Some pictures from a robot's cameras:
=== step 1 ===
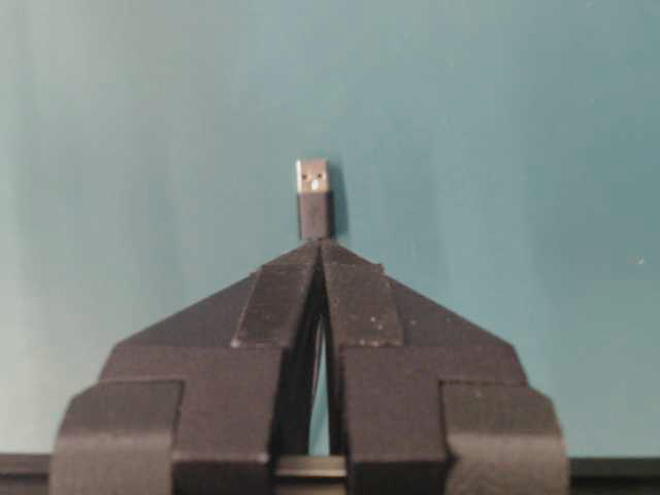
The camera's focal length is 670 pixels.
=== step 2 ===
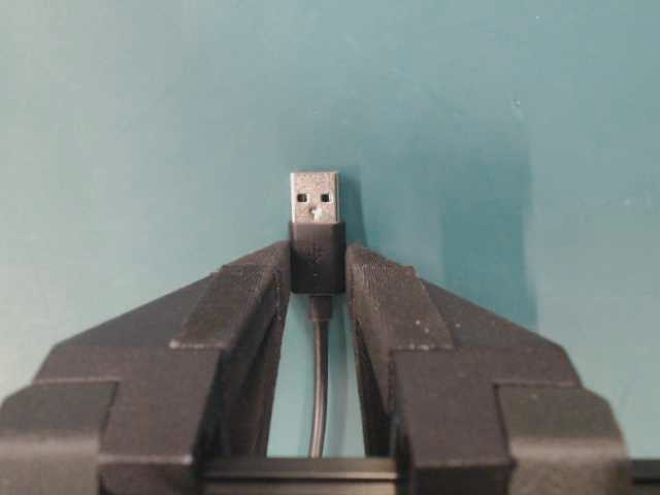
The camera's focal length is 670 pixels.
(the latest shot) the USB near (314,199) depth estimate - 16.2 cm
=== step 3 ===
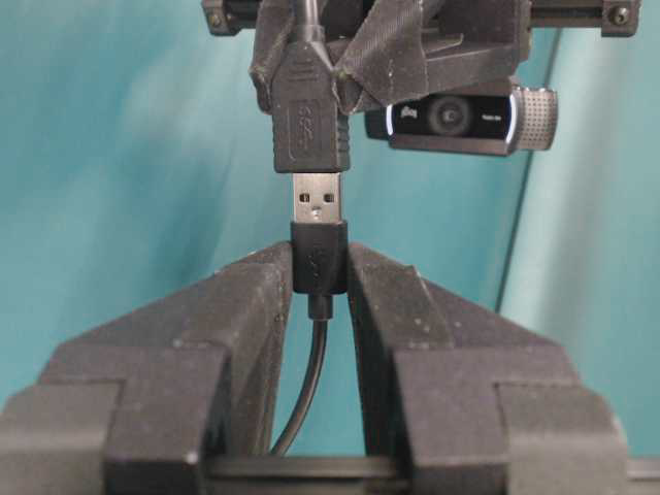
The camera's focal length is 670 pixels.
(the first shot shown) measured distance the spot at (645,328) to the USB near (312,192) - 12.2 cm
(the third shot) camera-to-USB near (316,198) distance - 16.1 cm
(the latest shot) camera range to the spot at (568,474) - 6.7 cm
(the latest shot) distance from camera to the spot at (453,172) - 51.7 cm
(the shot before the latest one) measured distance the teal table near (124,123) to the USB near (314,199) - 4.7 cm
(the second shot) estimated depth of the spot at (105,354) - 8.1 cm
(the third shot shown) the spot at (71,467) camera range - 6.6 cm
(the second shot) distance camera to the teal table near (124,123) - 15.1 cm
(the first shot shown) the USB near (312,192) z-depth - 23.4 cm
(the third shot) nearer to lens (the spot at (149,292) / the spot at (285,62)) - the spot at (285,62)
